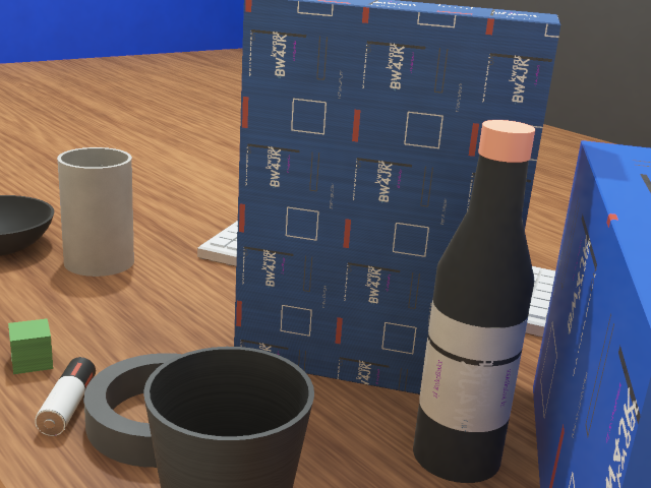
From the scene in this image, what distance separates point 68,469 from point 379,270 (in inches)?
9.91

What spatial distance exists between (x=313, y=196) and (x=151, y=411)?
0.227 meters

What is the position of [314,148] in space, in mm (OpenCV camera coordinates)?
(-8, -67, 570)

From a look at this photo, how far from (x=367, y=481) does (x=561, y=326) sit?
16.2 centimetres

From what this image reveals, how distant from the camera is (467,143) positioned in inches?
21.46

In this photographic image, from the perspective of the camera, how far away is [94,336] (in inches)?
26.43

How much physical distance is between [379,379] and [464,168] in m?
0.181

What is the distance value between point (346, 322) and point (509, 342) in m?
0.154

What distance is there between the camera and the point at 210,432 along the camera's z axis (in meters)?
0.480

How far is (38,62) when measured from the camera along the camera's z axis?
1724mm

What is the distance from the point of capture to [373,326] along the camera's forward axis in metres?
0.611

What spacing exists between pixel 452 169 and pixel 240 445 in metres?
0.254

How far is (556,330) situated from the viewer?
554mm

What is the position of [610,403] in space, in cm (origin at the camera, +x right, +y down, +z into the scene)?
(12.5, 7.0, 35.7)

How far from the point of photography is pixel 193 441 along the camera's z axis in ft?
1.288

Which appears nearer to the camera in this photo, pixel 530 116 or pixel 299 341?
pixel 530 116

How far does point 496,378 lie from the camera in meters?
0.502

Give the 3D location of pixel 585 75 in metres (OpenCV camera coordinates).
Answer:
(0.453, -0.294, 1.417)

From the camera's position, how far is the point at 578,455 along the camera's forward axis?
16.32 inches
